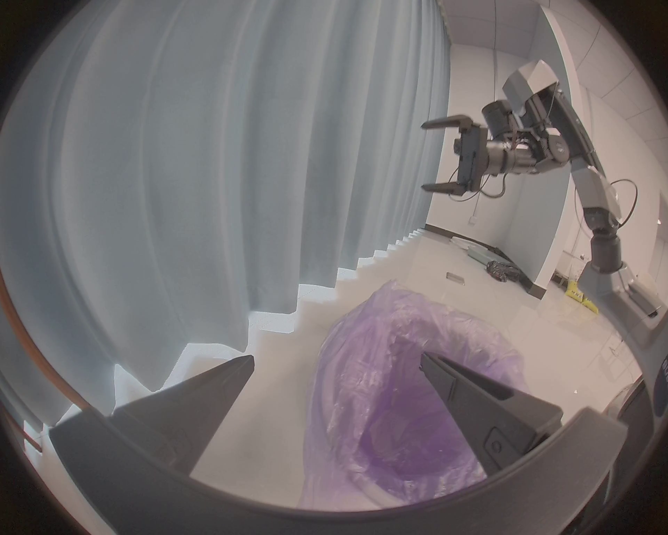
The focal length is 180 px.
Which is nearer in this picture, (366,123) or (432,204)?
(366,123)

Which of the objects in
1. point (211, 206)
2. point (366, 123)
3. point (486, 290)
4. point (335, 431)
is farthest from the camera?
point (486, 290)

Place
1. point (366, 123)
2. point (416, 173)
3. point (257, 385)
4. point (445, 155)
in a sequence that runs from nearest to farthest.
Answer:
point (257, 385)
point (366, 123)
point (416, 173)
point (445, 155)

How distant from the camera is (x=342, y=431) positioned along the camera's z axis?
0.110m

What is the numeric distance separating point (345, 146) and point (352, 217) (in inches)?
11.12

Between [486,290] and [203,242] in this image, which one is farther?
[486,290]

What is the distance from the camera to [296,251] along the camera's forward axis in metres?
0.423

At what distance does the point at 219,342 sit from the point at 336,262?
16.25 inches

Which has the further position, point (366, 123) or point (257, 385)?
point (366, 123)

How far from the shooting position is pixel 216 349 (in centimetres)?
35.3

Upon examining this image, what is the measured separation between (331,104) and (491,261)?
1536 millimetres

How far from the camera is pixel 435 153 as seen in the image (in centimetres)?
146.5

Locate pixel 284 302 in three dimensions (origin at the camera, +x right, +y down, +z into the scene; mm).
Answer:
(-129, 92, 461)

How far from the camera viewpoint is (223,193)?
0.786ft

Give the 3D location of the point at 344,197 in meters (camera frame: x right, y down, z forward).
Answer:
(0.034, -0.205, 0.509)

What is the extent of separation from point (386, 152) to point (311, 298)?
0.678m

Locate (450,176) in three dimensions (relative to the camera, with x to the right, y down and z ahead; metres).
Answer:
(1.430, -1.113, 1.819)

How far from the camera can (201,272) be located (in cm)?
25.6

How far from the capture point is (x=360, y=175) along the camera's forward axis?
0.608m

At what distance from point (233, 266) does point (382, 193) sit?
2.385 ft

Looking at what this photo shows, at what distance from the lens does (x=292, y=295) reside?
0.471 m

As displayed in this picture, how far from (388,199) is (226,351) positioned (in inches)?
36.57

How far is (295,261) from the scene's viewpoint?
0.431m
